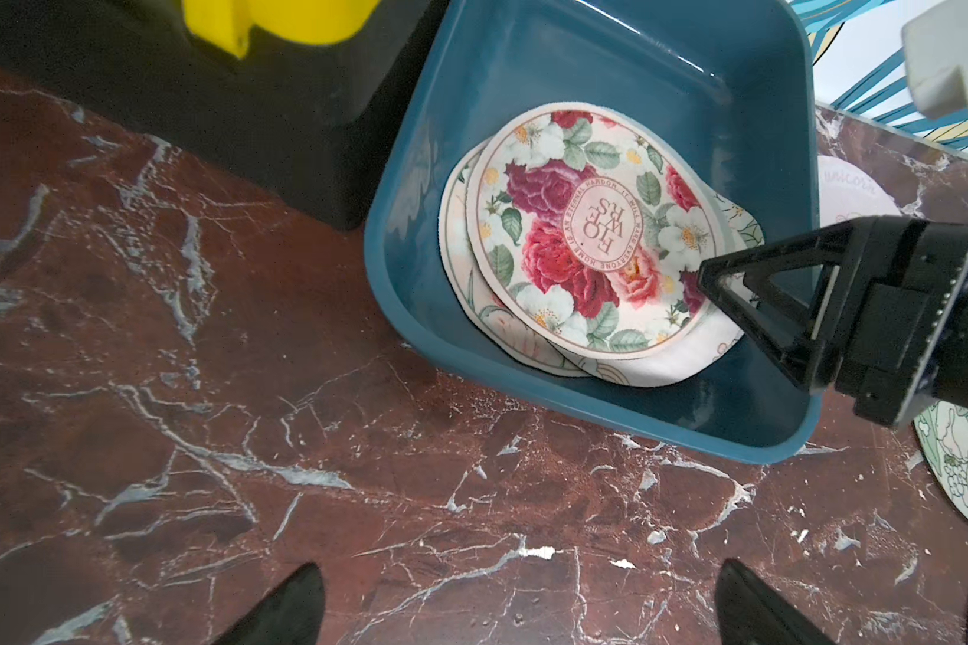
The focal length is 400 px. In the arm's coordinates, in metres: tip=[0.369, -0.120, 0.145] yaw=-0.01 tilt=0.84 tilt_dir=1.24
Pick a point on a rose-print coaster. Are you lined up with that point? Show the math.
Rose-print coaster: at (592, 225)
Going straight down, the gripper lands at: (440, 530)
Error right in the picture: about 0.085 m
Error up in the picture: about 0.175 m
Picture right, in the arm's axes = (cos(yaw), sin(yaw)) = (cos(-0.01), sin(-0.01)) = (1.000, -0.010)
Picture up, in the arm's axes = (-sin(yaw), cos(yaw)) = (0.010, 1.000)
Move = error right * picture right + error up * picture up = 0.085 * (1.000, -0.010) + 0.175 * (0.010, 1.000) = (0.087, 0.174) m
New position = tip + move = (0.369, -0.120) + (0.087, 0.174) = (0.456, 0.054) m
Distance to move = sqrt(0.087^2 + 0.174^2) = 0.195 m
Lined up (within 0.02 m)? 0.195 >= 0.02, so no
